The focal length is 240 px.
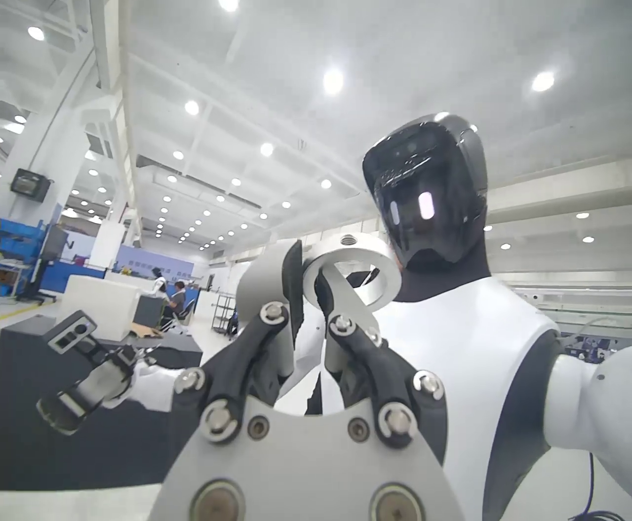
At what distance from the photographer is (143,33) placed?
3.297m

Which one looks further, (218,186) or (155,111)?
(218,186)

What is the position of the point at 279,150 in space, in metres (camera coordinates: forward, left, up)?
(5.136, 0.624, 2.475)

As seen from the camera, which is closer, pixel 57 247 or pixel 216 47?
pixel 216 47

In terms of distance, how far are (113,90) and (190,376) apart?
20.933 ft

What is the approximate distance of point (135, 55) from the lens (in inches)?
143.99

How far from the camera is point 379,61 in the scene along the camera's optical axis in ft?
10.535

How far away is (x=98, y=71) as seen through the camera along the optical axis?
3.918 m

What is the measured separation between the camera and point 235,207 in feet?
25.058

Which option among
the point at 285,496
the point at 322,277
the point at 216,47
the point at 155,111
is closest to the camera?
the point at 285,496

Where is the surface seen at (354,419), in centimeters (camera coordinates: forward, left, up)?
(6.2, -1.3, -4.2)

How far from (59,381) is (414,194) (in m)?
1.281

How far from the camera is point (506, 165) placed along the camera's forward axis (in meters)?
4.179

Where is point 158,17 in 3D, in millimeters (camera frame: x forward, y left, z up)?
(3073, 2165, 3573)

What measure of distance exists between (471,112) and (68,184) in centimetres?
800.8

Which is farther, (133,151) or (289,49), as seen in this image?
(133,151)

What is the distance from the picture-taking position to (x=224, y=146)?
209.37 inches

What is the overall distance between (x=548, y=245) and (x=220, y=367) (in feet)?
24.896

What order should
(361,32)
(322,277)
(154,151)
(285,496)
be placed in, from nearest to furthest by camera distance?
(285,496) < (322,277) < (361,32) < (154,151)

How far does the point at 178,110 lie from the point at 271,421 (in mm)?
6162

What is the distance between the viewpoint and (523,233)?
4969mm

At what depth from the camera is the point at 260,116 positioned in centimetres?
439.9

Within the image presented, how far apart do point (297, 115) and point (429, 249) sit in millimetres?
4750
